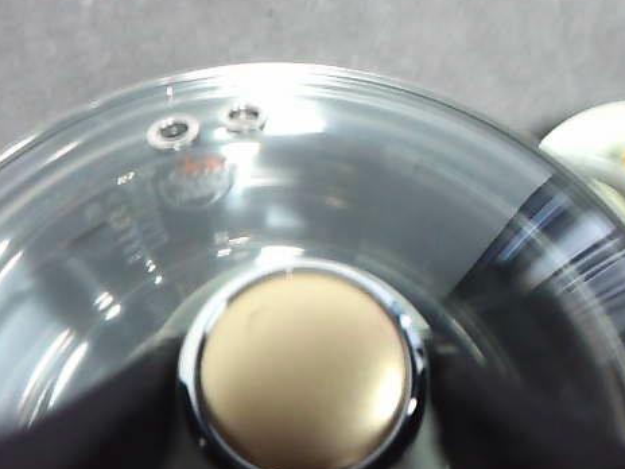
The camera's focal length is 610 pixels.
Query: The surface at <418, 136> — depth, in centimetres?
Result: 21.7cm.
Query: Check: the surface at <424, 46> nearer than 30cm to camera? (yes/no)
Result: No.
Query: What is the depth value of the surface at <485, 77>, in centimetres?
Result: 40.7cm.
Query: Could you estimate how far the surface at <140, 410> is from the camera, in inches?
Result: 4.0in.
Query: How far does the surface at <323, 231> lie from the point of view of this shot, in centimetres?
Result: 22.7cm.
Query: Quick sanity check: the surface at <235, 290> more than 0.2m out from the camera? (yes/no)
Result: No.
